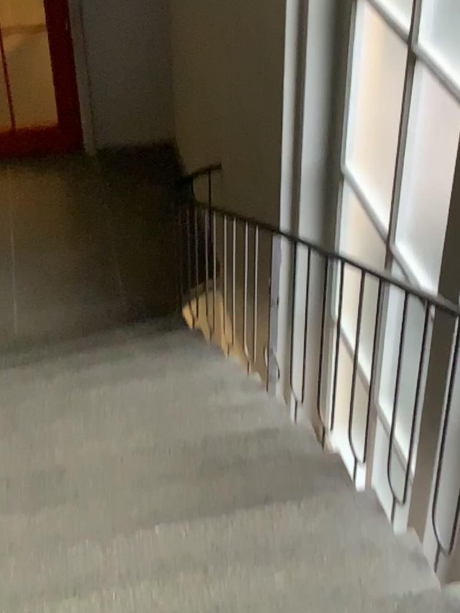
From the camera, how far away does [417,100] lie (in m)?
3.49

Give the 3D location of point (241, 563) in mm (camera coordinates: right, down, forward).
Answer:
(31, 753, 3017)

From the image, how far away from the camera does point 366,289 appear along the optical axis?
129 inches

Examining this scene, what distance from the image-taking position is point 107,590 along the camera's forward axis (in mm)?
2937

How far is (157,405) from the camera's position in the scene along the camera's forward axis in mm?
4449

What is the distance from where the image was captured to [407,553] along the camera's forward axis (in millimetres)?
3017

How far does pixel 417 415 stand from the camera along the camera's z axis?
302 cm

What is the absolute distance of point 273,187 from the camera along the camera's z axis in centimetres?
480

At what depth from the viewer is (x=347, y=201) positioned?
15.1 feet

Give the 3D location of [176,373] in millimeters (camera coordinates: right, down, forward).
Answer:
(-262, 321, 4839)

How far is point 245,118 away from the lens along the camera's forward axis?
4823mm

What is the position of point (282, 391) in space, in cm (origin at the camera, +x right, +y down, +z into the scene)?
(23, 37, 439)
